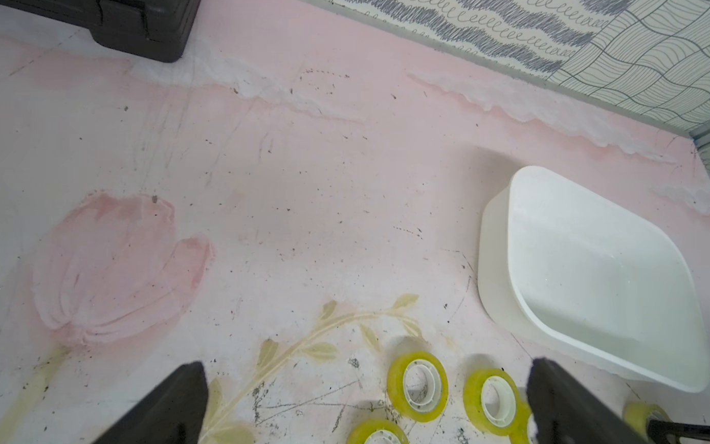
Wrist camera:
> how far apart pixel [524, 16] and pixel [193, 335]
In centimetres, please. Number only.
53.7
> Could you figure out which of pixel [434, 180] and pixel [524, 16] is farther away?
pixel [524, 16]
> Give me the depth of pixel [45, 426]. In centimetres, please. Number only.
22.8
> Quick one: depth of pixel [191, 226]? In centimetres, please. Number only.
29.1
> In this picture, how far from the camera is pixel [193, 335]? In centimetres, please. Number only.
26.8
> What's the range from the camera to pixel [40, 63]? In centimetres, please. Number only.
29.4
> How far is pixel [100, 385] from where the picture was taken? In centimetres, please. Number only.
24.2
